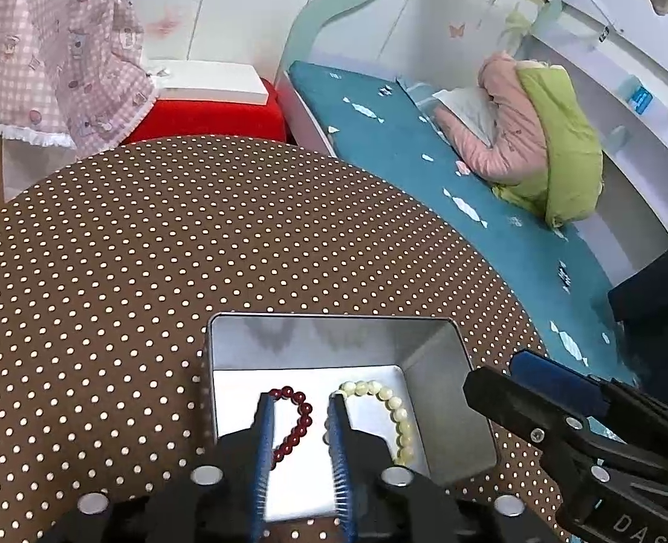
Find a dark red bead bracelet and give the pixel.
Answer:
(300, 407)

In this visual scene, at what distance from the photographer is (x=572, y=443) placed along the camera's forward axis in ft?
0.312

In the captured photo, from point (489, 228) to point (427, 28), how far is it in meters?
1.030

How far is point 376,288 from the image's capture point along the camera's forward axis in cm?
30.9

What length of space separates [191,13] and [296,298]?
137.3cm

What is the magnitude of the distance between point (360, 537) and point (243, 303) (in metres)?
0.206

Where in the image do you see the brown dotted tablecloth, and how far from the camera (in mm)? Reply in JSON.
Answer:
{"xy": [155, 262], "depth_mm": 244}

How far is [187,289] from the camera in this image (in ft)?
0.791

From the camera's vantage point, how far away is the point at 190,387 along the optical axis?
7.85 inches

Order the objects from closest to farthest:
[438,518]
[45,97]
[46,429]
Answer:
[438,518]
[46,429]
[45,97]

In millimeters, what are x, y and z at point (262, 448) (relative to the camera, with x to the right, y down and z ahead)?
(-18, 45, 85)

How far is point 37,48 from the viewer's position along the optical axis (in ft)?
1.424

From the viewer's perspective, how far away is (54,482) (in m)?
0.130

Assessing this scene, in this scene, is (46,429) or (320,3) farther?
(320,3)

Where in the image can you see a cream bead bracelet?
(395,410)

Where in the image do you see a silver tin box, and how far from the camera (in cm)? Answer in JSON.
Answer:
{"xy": [330, 320], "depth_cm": 18.7}

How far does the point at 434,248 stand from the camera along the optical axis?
0.379 meters

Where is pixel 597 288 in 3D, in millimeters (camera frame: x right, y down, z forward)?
(1040, 34, 1189)

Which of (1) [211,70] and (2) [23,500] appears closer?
(2) [23,500]

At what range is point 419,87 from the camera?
1.561 meters

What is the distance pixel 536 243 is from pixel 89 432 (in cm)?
132.4
